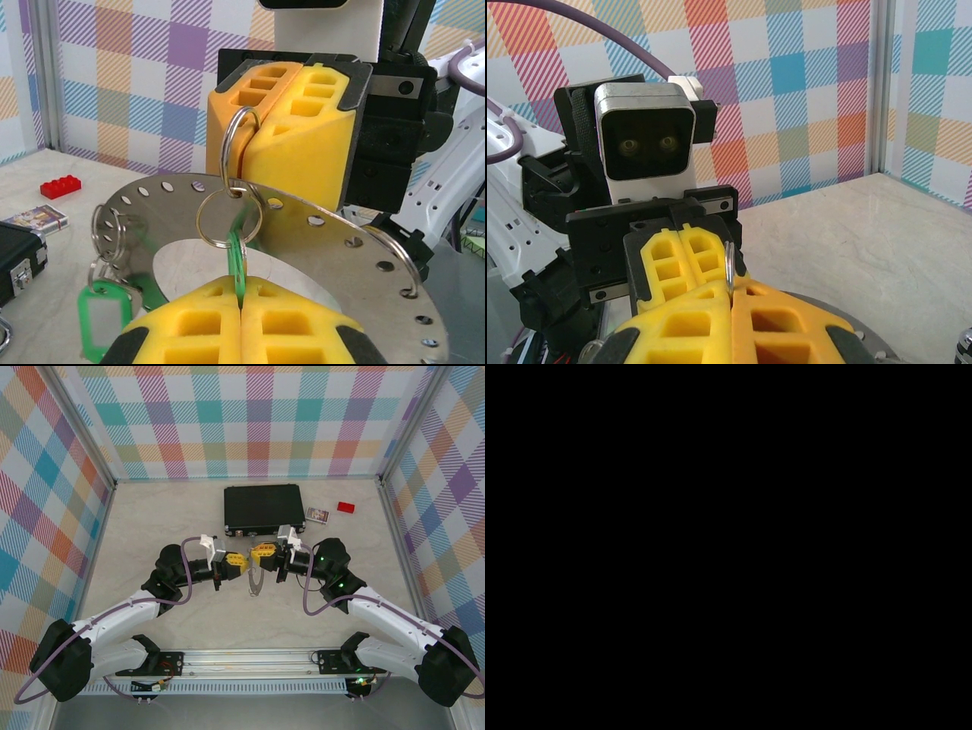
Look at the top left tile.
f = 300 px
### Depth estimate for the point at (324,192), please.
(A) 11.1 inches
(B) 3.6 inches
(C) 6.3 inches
B

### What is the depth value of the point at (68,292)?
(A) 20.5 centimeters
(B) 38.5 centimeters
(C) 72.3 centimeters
B

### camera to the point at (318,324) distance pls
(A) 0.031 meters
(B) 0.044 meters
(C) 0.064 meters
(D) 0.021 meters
C

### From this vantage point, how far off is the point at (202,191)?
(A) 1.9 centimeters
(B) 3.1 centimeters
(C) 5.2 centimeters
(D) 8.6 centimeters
D

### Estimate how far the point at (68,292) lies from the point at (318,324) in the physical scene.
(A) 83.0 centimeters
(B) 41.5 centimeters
B

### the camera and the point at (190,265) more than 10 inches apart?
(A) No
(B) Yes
B

